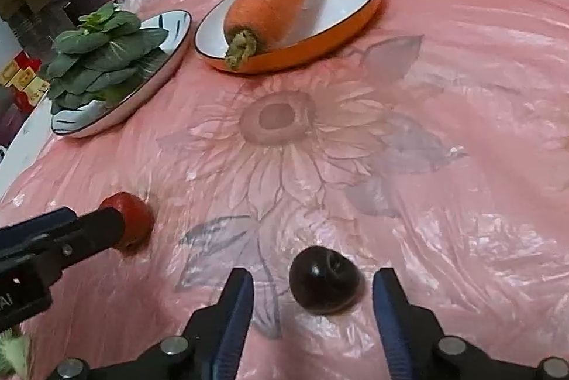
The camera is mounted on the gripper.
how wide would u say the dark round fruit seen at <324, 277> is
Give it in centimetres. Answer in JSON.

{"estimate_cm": 2.9}

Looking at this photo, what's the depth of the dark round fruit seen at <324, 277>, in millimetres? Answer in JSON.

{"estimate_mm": 134}

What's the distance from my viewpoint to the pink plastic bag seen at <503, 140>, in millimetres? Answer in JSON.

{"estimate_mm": 159}

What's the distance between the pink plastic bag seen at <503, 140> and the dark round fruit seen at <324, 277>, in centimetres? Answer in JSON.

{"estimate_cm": 10.9}

